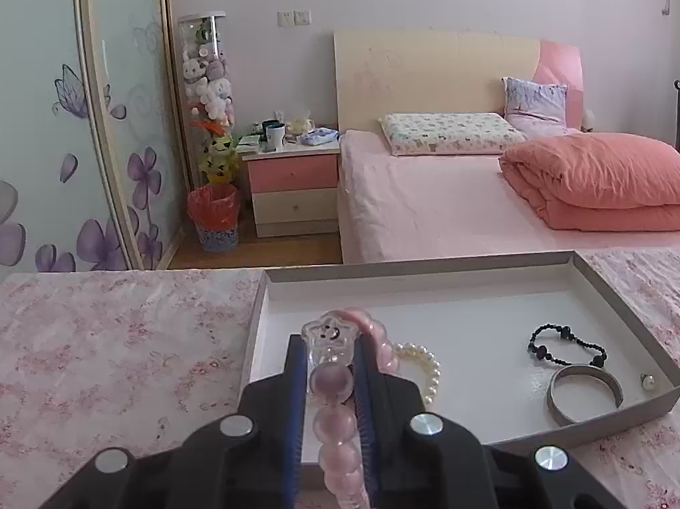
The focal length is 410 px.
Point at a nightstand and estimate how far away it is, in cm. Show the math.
Location: (293, 184)
Endpoints: (289, 143), (295, 234)
Size in pixels = √((295 - 289)² + (234 - 143)²) = 91 px
Real size ≈ 46.9 cm
Distance from the camera = focal length × real size / size in pixels = 410 × 46.9 / 91 = 211.3 cm
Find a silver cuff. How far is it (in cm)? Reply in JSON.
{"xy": [596, 373], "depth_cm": 26.8}
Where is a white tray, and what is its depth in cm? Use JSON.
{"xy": [474, 313], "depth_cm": 36.1}
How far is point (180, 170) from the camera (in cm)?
219.3
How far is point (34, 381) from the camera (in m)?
0.290
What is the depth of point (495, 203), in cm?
132.7
